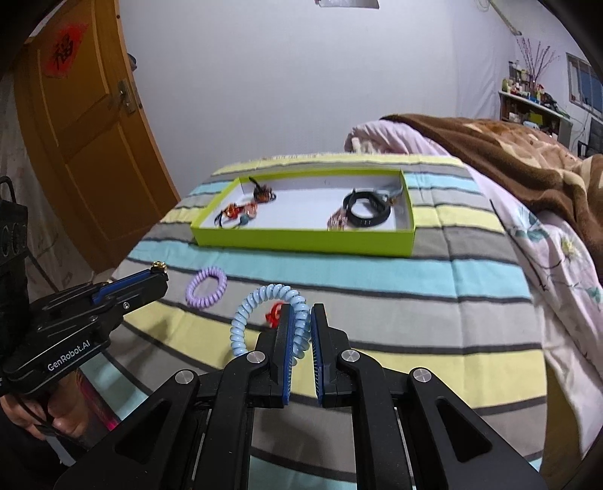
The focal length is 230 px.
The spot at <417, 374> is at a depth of 0.064 metres.
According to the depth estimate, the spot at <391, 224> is 0.265 metres from the camera.
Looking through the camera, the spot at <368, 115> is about 1.245 metres away.
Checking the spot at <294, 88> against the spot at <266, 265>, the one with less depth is the spot at <266, 265>.
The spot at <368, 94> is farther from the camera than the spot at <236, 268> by 0.887 metres.
